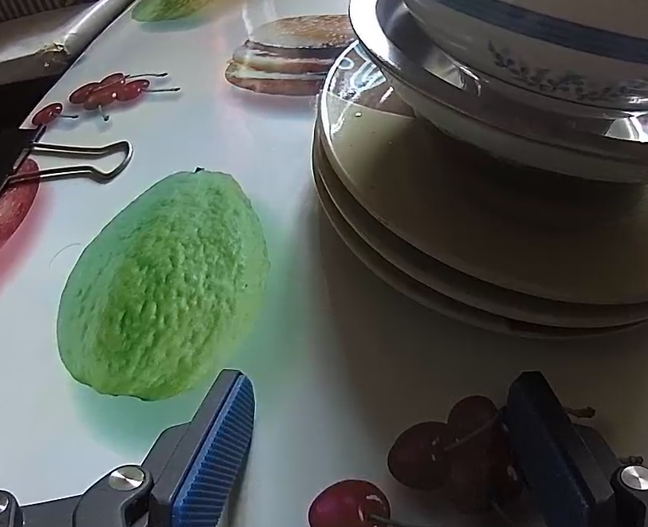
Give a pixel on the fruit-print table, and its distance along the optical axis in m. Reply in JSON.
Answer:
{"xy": [6, 359], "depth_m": 0.138}

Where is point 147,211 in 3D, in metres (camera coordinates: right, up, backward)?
(-0.065, 0.019, -0.172)

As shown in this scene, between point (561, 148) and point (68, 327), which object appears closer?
point (561, 148)

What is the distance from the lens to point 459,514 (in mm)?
103

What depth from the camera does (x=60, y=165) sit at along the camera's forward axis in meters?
0.195

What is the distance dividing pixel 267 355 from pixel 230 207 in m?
0.059

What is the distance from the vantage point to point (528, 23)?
3.17 inches

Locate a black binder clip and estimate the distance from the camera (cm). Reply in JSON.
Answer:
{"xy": [46, 160], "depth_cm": 19.9}

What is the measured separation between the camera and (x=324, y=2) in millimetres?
263

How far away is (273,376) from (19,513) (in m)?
0.077

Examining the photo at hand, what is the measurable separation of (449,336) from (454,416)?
2.4 centimetres

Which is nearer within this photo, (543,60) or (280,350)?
(543,60)

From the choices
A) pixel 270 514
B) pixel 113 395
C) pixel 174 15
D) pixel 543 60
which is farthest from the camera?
pixel 174 15

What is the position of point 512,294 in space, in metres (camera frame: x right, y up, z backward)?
(0.045, -0.008, -0.111)

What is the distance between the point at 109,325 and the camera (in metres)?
0.144

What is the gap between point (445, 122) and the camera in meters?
0.104

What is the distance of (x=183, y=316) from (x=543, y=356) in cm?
10.6

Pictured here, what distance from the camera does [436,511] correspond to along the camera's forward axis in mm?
105

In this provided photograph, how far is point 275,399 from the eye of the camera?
126 mm
